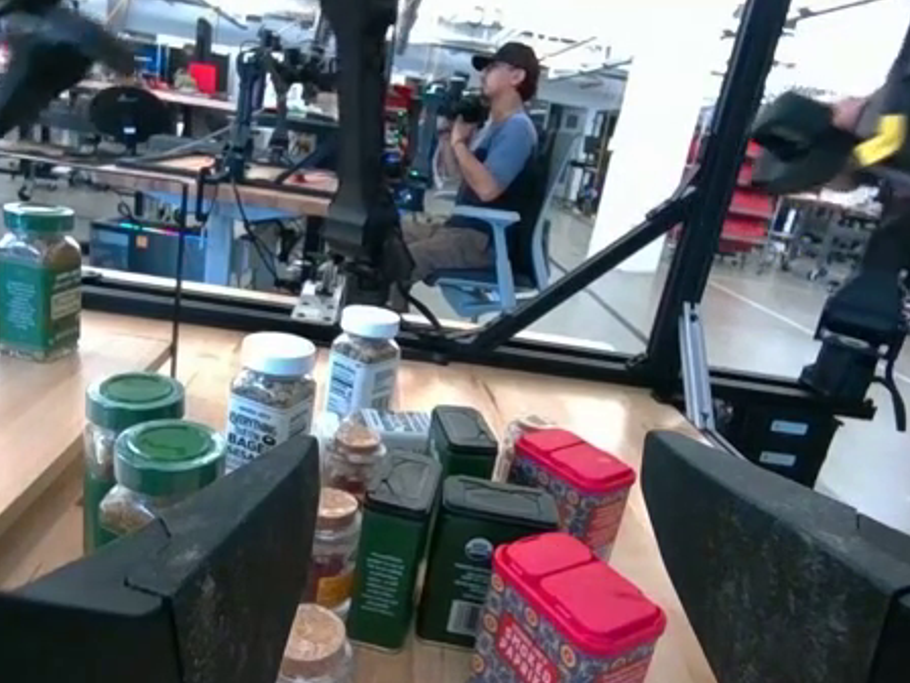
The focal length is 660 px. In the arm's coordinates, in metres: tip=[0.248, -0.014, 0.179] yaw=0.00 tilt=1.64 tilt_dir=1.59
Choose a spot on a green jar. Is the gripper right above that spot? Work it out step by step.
Green jar: pixel (169, 454)
Going straight down, the gripper lands: below the image
Offset right in the image ≈ -0.099 m
Offset up in the image ≈ 0.145 m
Image right, in the arm's axes = (cos(yaw), sin(yaw)) = (cos(0.00), sin(0.00)) = (1.000, 0.000)
Image up, in the arm's axes = (-sin(yaw), cos(yaw)) = (0.000, 1.000)
Move = offset right · image right + offset up · image up = -0.099 · (1.000, 0.000) + 0.145 · (0.000, 1.000) = (-0.099, 0.145) m
New position = tip + move = (0.248, -0.014) + (-0.099, 0.145) = (0.149, 0.131) m
Length of the move = √((-0.099)² + 0.145²) = 0.176 m
Lined up (within 0.02 m)? 0.176 ≥ 0.02, so no
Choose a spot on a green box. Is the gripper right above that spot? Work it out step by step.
Green box: pixel (399, 501)
Going straight down, the gripper lands: below the image
Offset right in the image ≈ -0.002 m
Offset up in the image ≈ 0.175 m
Image right, in the arm's axes = (cos(yaw), sin(yaw)) = (cos(0.00), sin(0.00)) = (1.000, 0.000)
Image up, in the arm's axes = (-sin(yaw), cos(yaw)) = (0.000, 1.000)
Move = offset right · image right + offset up · image up = -0.002 · (1.000, 0.000) + 0.175 · (0.000, 1.000) = (-0.002, 0.175) m
New position = tip + move = (0.248, -0.014) + (-0.002, 0.175) = (0.246, 0.161) m
Length of the move = √((-0.002)² + 0.175²) = 0.175 m
Lined up (within 0.02 m)? 0.175 ≥ 0.02, so no
